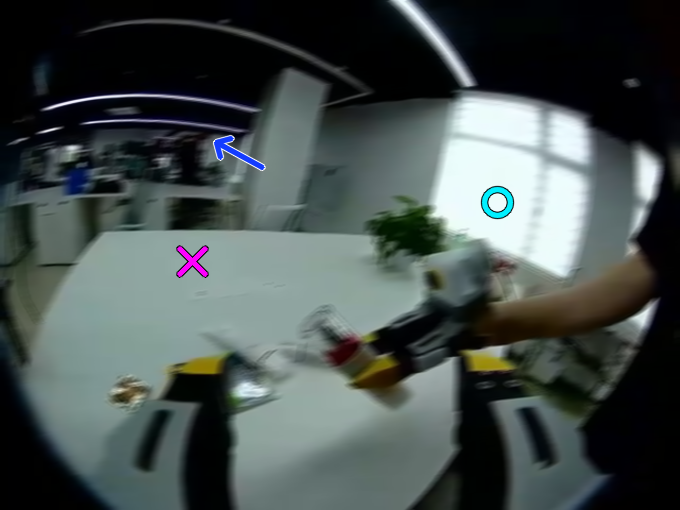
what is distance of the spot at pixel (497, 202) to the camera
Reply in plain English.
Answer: The camera is 6.2 ft from the spot at pixel (497, 202).
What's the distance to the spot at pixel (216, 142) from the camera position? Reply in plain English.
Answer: About 16.2 ft from the camera.
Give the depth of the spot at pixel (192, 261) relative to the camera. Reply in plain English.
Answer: Looks like 2.0 ft.
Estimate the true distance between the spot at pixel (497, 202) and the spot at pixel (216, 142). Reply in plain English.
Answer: Just about 21.4 ft.
